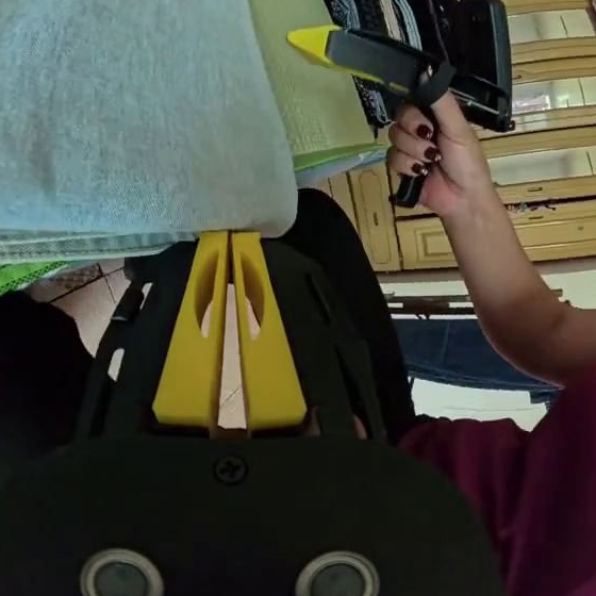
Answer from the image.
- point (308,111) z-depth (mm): 502
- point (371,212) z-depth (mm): 2343
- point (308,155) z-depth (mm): 502
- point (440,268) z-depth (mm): 2350
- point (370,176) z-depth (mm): 2161
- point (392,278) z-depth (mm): 2531
